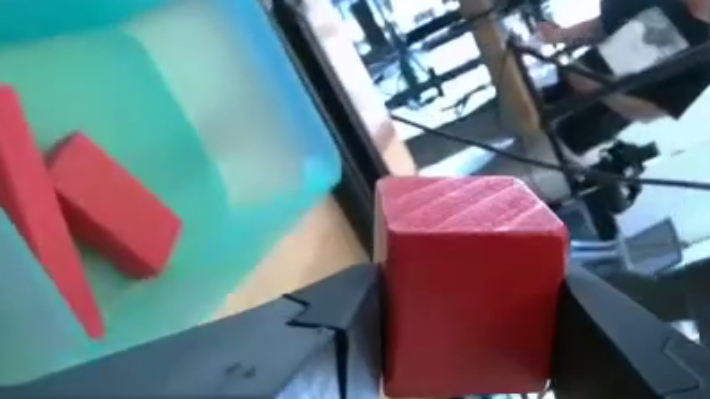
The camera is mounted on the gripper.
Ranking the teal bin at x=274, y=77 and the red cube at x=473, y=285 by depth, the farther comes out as the teal bin.
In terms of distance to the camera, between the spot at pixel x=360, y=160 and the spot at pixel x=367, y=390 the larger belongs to the spot at pixel x=360, y=160.
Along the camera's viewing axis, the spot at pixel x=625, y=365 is 6.7 centimeters out.
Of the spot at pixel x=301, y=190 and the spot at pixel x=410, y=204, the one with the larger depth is the spot at pixel x=301, y=190.
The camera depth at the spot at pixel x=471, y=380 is 9.5 centimeters.
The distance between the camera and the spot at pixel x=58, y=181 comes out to 21.3 centimeters.
